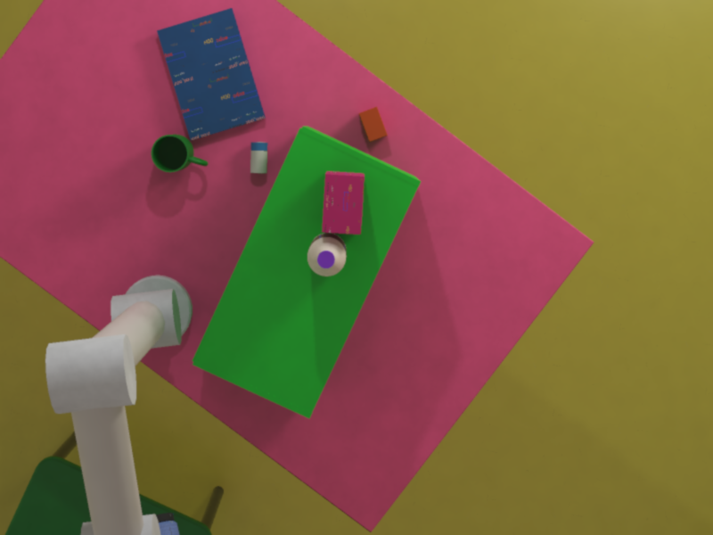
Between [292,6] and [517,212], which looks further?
[292,6]

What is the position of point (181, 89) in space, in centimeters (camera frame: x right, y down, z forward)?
(-34.7, -35.2, 333.7)

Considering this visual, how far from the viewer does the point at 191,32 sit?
131.02 inches

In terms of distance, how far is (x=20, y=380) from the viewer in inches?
169.30

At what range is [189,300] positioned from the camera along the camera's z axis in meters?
3.366

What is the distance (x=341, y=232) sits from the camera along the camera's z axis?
290.4cm

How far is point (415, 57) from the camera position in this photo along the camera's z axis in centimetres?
423.2

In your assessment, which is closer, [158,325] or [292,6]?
[158,325]

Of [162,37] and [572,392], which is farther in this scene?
[572,392]

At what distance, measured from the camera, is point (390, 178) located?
306.2 centimetres

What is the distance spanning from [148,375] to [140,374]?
2.1 cm

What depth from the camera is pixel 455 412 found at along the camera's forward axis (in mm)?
3417

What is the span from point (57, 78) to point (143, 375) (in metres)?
1.146

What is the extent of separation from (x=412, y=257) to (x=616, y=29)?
3.769ft

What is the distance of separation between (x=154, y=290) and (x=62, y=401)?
2.858 feet

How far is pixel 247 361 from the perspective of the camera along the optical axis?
3.090m

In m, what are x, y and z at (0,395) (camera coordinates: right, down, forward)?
(-0.909, 0.327, 4.304)
